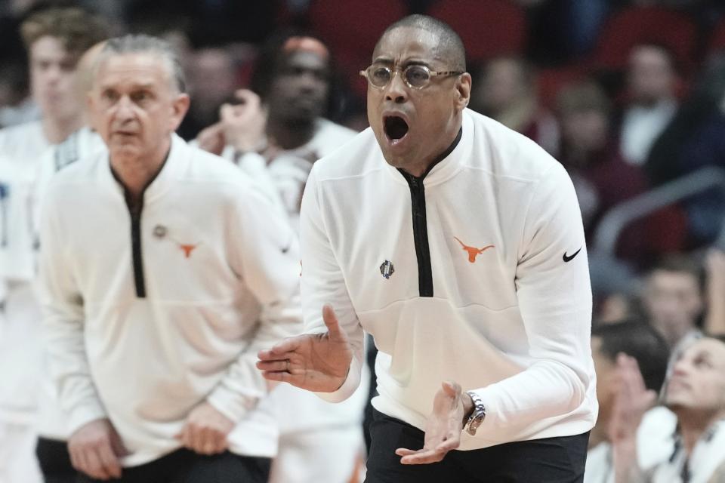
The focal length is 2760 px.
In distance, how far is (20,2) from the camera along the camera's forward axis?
1905cm

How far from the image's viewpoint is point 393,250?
737 centimetres

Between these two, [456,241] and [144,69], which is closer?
[456,241]

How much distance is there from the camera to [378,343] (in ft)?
25.2

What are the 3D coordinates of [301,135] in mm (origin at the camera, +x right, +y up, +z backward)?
(-267, 466, -12125)

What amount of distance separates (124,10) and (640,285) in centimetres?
511

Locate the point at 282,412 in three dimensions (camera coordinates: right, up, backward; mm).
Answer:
(-333, -707, -11406)

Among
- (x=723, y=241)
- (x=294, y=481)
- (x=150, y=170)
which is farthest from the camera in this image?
(x=723, y=241)

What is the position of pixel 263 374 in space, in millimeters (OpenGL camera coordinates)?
(-258, -350, -7234)

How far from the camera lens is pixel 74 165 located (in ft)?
31.7

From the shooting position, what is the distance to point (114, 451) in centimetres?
937

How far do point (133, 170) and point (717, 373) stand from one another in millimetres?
2569

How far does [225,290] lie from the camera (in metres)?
9.37

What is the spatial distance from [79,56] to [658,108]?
6093mm

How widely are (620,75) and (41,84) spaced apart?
256 inches

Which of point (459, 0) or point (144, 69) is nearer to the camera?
point (144, 69)

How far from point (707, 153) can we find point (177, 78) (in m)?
7.74

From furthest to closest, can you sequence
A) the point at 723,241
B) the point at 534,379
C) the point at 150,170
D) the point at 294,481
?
the point at 723,241 → the point at 294,481 → the point at 150,170 → the point at 534,379

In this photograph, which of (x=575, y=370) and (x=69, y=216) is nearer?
(x=575, y=370)

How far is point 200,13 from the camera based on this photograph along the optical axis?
1858cm

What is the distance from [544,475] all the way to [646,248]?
30.8 ft

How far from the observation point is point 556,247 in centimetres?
702

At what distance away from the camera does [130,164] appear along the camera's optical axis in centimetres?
923
